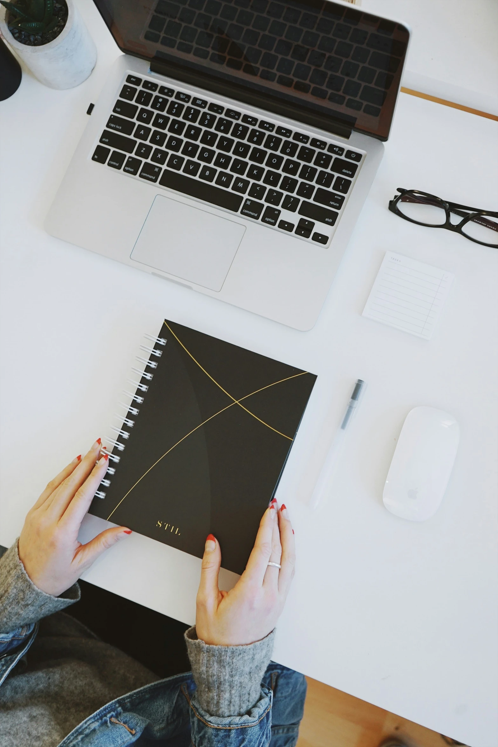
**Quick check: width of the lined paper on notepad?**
~0.077 m

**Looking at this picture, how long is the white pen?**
~0.141 m

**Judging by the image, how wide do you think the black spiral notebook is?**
~0.173 m

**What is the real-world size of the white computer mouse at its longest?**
~0.114 m

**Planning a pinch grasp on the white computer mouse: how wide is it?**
~0.060 m

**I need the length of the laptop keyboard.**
~0.265 m

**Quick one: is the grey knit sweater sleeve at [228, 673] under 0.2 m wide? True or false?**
true

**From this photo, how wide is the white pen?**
~0.010 m

